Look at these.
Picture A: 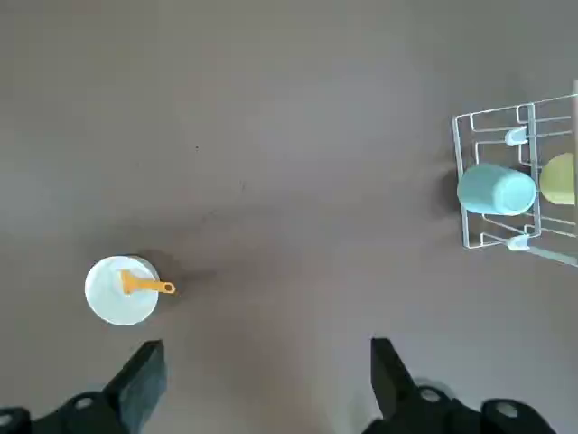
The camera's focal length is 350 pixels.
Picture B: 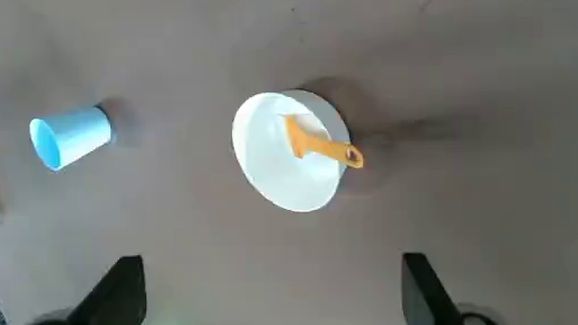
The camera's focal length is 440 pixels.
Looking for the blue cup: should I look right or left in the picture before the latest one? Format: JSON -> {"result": "right"}
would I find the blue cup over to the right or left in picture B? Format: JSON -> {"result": "left"}
